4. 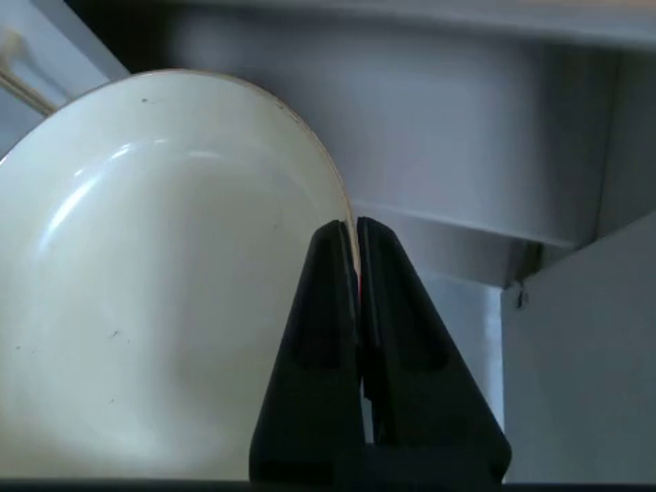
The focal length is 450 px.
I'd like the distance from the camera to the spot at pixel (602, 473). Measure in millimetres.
Roughly 372mm
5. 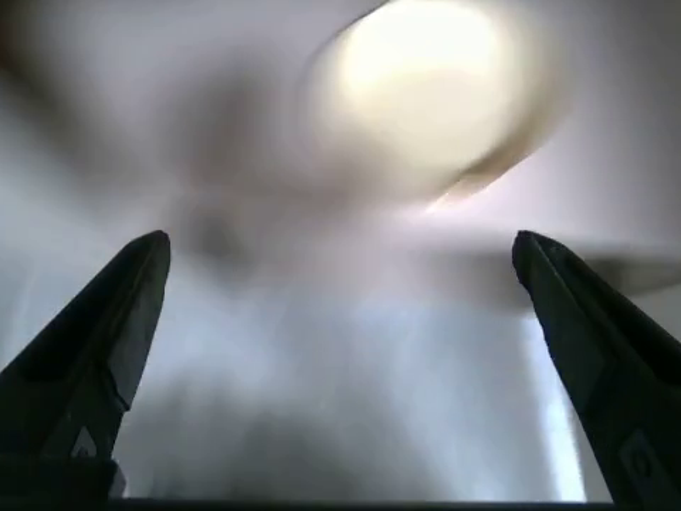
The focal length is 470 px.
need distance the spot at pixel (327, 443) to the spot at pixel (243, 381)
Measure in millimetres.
Roughly 155mm
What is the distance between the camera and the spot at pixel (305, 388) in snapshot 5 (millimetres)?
Roughly 686mm
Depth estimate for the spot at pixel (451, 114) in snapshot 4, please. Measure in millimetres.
Roughly 548mm
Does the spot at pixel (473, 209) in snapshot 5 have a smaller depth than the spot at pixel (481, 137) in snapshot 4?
Yes
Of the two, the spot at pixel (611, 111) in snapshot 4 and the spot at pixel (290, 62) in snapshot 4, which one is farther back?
The spot at pixel (290, 62) in snapshot 4
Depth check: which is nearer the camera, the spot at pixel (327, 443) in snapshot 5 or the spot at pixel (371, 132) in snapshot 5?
The spot at pixel (371, 132) in snapshot 5
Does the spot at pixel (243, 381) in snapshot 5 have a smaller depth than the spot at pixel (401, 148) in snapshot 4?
No
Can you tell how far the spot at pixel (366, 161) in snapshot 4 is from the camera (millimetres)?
Roughly 553mm
